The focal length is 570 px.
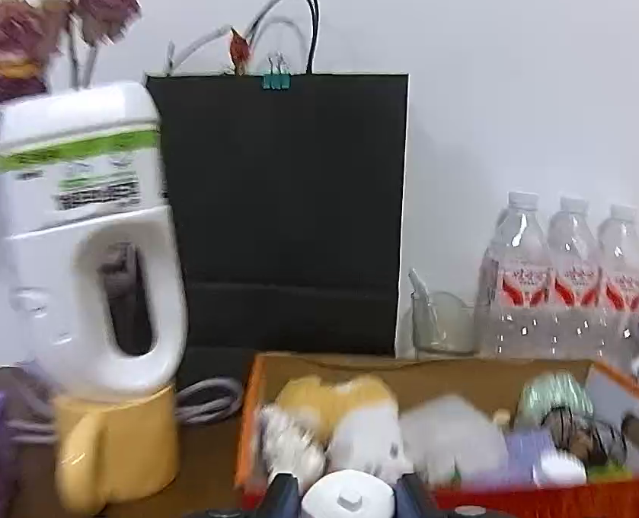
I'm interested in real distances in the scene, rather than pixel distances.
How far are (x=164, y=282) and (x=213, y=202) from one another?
0.145 meters

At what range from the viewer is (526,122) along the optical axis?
1.976ft

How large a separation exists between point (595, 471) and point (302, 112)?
40.5 centimetres

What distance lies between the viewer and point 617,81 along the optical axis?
588 mm

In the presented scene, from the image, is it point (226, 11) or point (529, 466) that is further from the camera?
point (226, 11)

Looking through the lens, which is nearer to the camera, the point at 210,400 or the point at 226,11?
the point at 210,400

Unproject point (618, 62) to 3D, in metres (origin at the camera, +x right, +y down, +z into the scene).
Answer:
(0.346, -0.247, 0.585)

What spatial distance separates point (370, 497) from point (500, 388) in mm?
398

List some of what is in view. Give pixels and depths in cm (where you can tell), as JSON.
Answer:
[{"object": "brown table", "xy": [37, 508], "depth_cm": 34.3}, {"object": "black paper bag", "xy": [288, 211], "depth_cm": 51.9}, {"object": "red-and-orange box", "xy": [506, 502]}]

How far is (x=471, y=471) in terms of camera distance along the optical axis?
37.0cm

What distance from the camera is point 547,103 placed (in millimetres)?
598

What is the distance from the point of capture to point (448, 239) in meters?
0.628

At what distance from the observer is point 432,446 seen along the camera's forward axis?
387 mm

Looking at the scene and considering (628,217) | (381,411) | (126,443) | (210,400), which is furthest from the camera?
(628,217)

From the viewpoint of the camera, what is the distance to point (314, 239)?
519mm

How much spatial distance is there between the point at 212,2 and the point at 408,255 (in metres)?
0.366

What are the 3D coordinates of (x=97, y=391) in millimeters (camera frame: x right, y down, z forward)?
(-152, 86, 361)

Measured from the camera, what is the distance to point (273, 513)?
10.8cm
